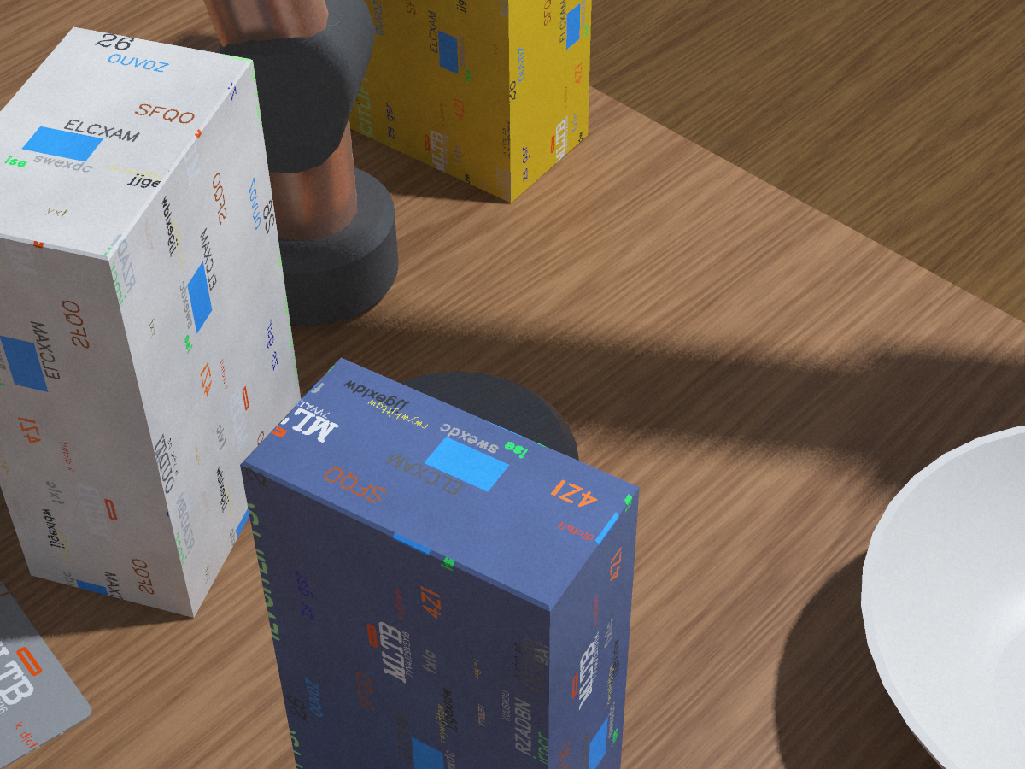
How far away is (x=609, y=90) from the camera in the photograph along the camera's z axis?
6.575 feet

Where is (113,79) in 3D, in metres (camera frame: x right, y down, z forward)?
(-0.120, -0.092, 0.512)

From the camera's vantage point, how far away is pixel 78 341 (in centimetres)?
48.5

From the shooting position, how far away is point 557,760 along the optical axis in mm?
401

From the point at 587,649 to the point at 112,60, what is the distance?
249 millimetres

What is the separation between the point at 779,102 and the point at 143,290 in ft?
5.214

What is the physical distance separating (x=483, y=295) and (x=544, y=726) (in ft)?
1.044

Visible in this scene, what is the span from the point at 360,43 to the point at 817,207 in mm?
1294

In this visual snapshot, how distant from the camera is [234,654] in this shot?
0.561m

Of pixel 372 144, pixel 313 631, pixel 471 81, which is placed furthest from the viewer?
pixel 372 144

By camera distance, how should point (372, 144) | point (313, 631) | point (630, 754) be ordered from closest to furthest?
1. point (313, 631)
2. point (630, 754)
3. point (372, 144)

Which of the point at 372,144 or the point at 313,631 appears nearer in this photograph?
the point at 313,631

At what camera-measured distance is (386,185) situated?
0.730 metres

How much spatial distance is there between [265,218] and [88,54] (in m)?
0.076

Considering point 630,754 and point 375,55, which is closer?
point 630,754

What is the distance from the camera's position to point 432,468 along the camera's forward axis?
1.246 feet

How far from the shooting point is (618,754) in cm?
45.2

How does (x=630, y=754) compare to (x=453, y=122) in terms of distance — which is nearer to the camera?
(x=630, y=754)

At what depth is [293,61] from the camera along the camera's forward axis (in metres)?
0.583

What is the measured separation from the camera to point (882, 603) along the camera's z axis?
52.7cm

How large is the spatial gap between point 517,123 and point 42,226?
0.893 ft

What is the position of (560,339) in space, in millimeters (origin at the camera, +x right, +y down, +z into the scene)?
(19, -17, 664)

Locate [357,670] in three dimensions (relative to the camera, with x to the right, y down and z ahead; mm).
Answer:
(-38, 70, 416)
